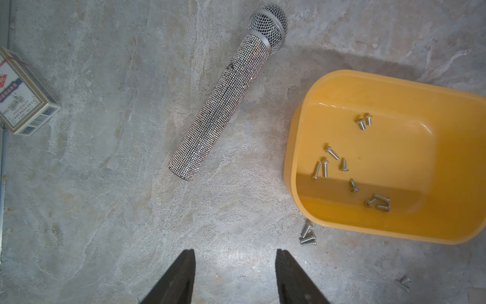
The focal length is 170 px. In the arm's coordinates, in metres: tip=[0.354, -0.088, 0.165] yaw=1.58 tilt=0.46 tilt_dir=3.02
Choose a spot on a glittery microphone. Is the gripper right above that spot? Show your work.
Glittery microphone: pixel (228, 97)
Spot straight below the gripper: (230, 193)
Gap right in the picture: about -0.004 m
Gap up in the picture: about 0.118 m
Picture right, in the arm's axes = (cos(yaw), sin(yaw)) = (cos(1.58), sin(1.58)) = (-0.009, 1.000)
Picture up, in the arm's axes = (-sin(yaw), cos(yaw)) = (-1.000, -0.009)
Move = gap right * picture right + gap up * picture up = -0.004 * (-0.009, 1.000) + 0.118 * (-1.000, -0.009) = (-0.118, -0.005) m
Goal = tip + move = (0.354, -0.088) + (-0.118, -0.005) = (0.236, -0.093) m
Length of the move = sqrt((-0.118)^2 + (-0.005)^2) = 0.118 m
Lined up (within 0.02 m)? 0.118 >= 0.02, so no
